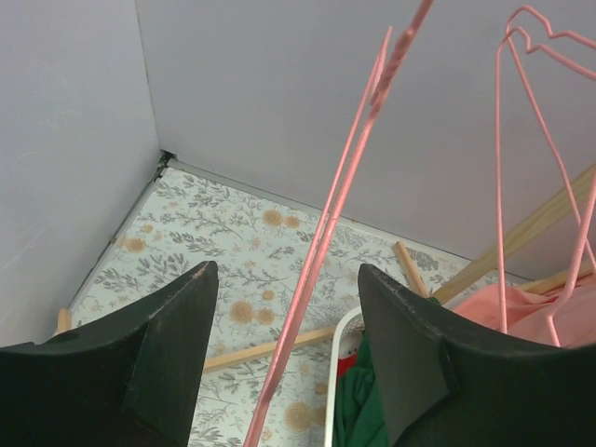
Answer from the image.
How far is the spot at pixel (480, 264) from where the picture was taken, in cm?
It's roughly 53.0 centimeters from the lens.
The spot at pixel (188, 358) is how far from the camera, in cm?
11.1 centimeters from the camera.
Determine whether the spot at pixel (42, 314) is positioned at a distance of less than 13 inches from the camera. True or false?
false
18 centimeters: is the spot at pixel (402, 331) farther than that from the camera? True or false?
false
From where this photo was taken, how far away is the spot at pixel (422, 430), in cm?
Its depth is about 8.1 centimeters.
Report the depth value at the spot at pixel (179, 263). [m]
Roughly 0.640 meters.
